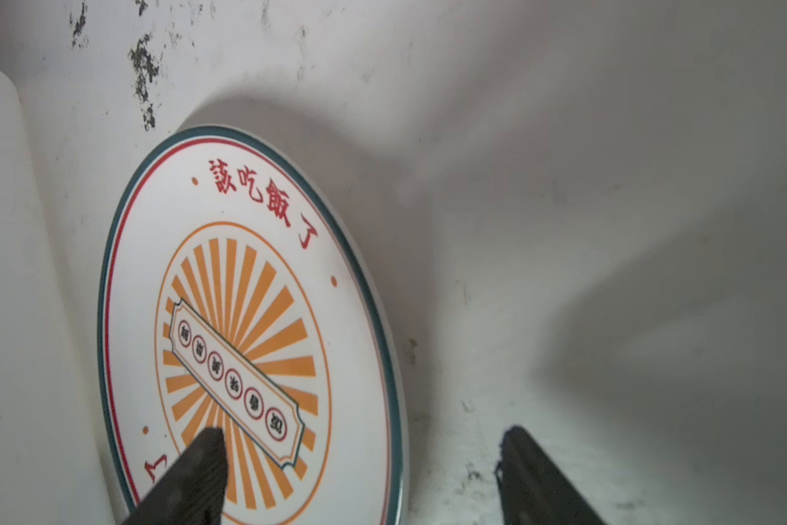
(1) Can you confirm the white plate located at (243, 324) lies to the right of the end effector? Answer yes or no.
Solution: No.
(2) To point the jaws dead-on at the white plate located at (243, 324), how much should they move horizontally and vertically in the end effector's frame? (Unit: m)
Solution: It's 0.045 m to the left and 0.029 m down in the gripper's frame.
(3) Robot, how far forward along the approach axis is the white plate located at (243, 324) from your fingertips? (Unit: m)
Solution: Still 0.069 m.
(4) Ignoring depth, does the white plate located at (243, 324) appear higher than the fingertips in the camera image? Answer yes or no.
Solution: Yes.
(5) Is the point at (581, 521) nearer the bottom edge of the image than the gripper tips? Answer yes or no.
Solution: Yes.
